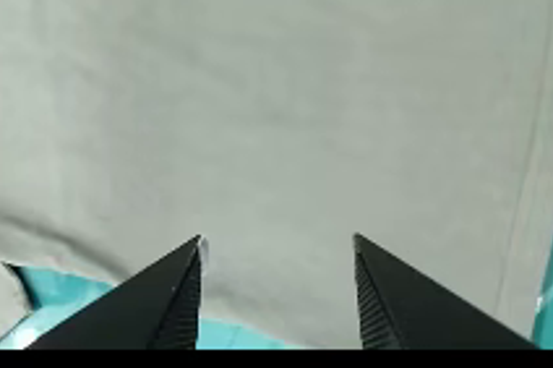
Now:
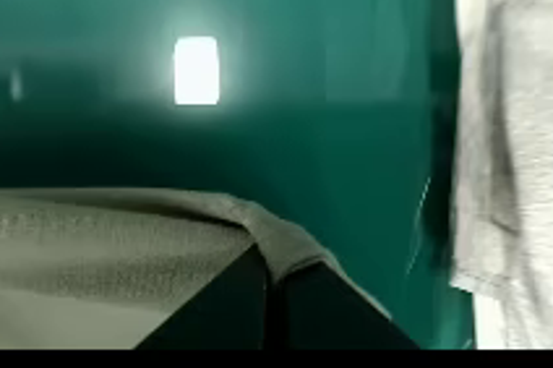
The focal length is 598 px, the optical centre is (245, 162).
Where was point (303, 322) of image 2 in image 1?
on the gripper
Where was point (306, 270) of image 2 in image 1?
on the gripper
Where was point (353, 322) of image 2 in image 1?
on the gripper
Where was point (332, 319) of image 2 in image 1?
on the gripper
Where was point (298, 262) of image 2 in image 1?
on the gripper
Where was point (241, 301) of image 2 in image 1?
on the gripper
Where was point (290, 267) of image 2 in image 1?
on the gripper
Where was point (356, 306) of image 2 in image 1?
on the gripper
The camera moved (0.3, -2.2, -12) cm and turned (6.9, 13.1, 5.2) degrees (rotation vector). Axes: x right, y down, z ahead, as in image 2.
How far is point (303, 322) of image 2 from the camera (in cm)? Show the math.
In image 1: it moves with the camera, so can't triangulate
Depth ≈ 11.5 cm
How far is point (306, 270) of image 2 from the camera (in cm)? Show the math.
In image 1: it moves with the camera, so can't triangulate
Depth ≈ 13.9 cm
